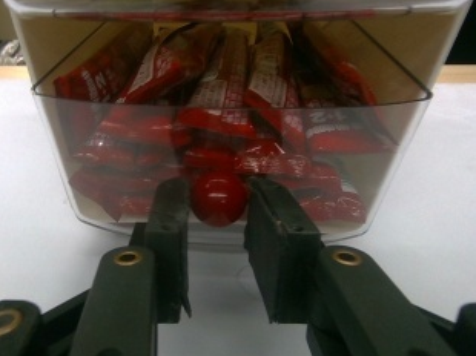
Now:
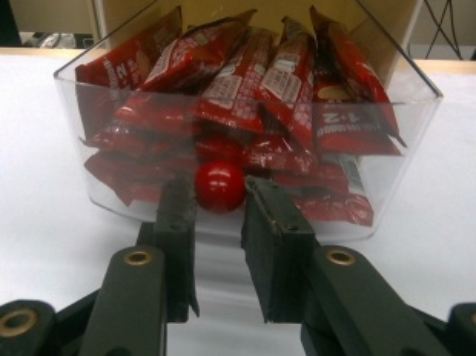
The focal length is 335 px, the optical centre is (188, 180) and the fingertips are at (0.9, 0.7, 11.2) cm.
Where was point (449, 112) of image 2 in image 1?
[439, 128]
